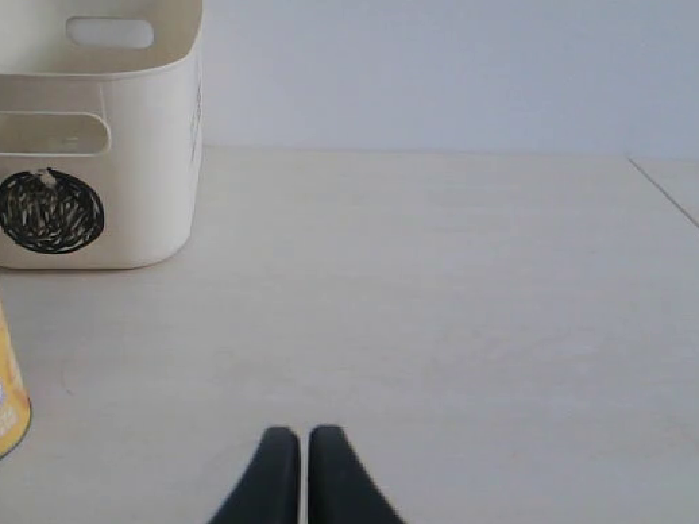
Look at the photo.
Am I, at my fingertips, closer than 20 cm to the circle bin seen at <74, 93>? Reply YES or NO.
NO
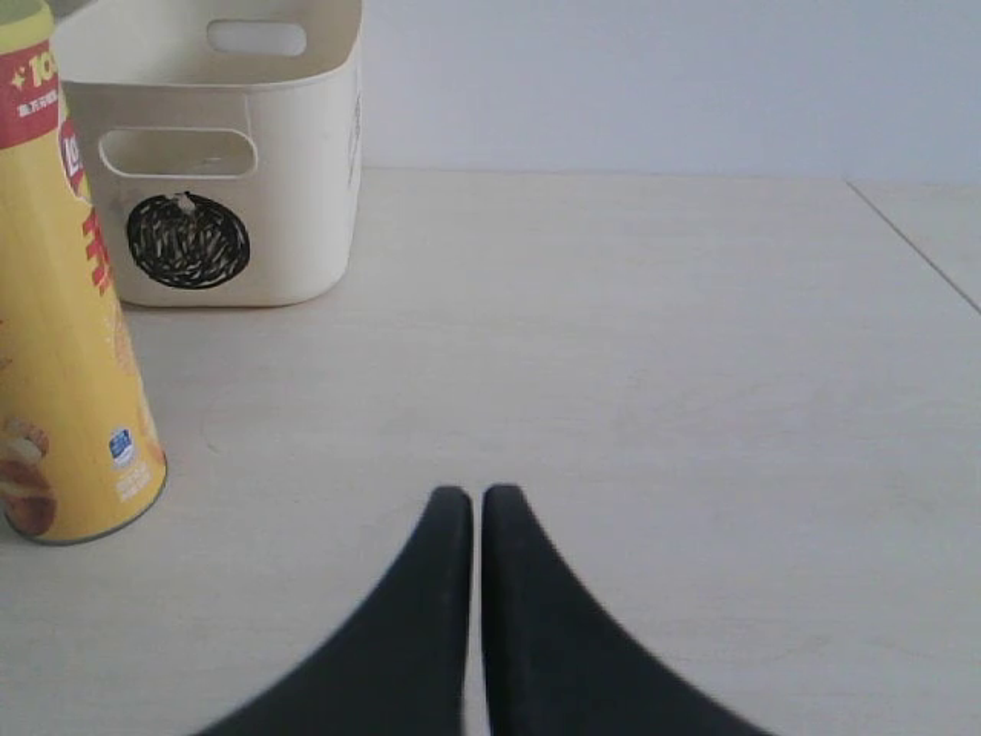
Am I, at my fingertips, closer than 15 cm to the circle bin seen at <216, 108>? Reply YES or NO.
NO
